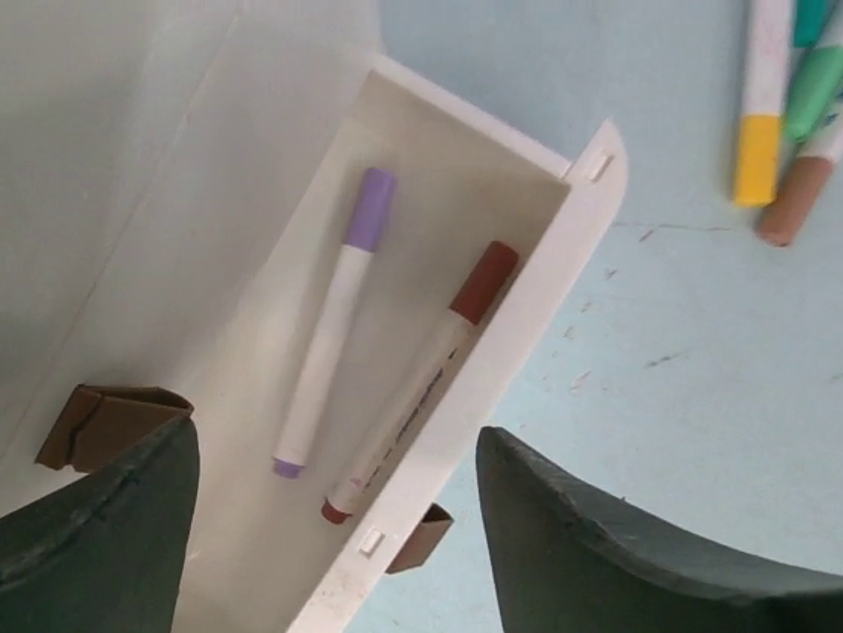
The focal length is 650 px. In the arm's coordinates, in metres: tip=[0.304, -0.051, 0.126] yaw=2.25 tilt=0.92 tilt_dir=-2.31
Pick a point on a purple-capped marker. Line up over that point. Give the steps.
Purple-capped marker: at (371, 214)
Going straight down, the gripper lands at: (385, 417)
Gap right in the image ≈ -0.006 m
Gap up in the image ≈ 0.078 m
Image right, in the arm's axes = (cos(yaw), sin(yaw)) = (cos(2.25), sin(2.25)) = (-0.628, 0.778)
Image up, in the arm's axes = (-sin(yaw), cos(yaw)) = (-0.778, -0.628)
Move = gap right × image right + gap up × image up = -0.006 × (-0.628, 0.778) + 0.078 × (-0.778, -0.628) = (-0.057, -0.054) m
Goal = tip + move = (0.304, -0.051) + (-0.057, -0.054) = (0.247, -0.105) m
Length of the move = √((-0.057)² + (-0.054)²) = 0.079 m
Lined up before the move (within 0.02 m)? 0.079 ≥ 0.02, so no
